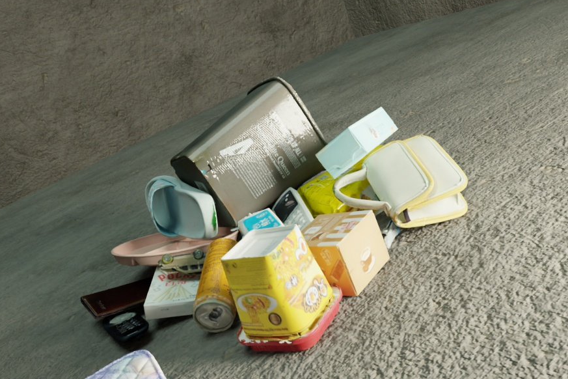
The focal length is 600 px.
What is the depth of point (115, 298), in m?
0.967
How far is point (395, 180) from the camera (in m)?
0.858
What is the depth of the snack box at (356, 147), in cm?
97.3
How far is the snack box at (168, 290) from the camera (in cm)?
94.0
